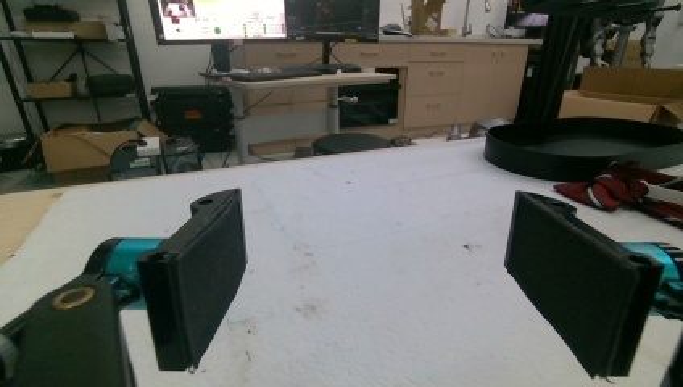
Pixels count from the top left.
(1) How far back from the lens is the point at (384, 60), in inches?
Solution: 94.0 inches
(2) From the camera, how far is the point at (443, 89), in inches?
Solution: 103.2 inches
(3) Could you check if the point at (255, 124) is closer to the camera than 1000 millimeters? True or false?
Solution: false
